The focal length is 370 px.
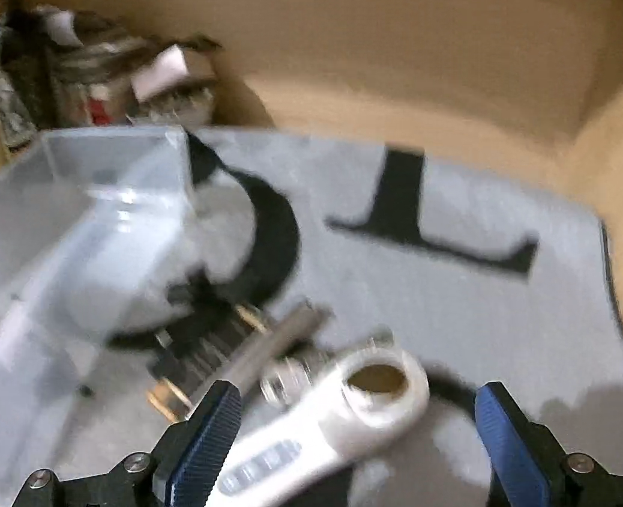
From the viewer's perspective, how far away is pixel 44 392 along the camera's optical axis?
0.17 meters

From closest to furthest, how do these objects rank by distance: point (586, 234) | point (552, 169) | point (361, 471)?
point (361, 471) → point (586, 234) → point (552, 169)

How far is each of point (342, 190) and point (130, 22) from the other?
38.2 cm

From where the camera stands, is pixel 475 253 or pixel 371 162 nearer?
pixel 475 253

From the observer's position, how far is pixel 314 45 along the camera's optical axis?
37.1 centimetres

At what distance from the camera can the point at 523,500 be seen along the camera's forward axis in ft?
0.20

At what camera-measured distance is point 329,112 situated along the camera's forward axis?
0.42 m

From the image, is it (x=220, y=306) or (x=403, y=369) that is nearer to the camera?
(x=403, y=369)

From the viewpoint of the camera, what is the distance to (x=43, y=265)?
0.25m

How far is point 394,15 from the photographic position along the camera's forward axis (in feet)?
1.07

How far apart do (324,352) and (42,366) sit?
7.24 inches

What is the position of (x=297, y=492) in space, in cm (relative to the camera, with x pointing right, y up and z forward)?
(-0.9, -10.7, 14.3)

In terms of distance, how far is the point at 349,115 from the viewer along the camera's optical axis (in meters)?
0.42

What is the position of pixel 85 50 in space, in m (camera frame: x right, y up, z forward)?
(-0.266, 0.239, 0.322)

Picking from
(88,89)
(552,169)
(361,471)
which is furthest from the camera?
(552,169)

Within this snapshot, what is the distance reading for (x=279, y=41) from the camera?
1.234 feet

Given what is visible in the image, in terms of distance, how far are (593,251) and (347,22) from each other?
1.091ft

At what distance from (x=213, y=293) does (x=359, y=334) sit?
93 millimetres

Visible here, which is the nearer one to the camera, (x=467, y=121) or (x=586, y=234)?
(x=586, y=234)

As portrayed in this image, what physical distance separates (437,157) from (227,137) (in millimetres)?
220

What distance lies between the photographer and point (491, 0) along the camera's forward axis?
11.13 inches

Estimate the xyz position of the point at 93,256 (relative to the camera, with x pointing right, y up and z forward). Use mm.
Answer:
(-172, 2, 256)

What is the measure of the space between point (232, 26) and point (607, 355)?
1.598ft
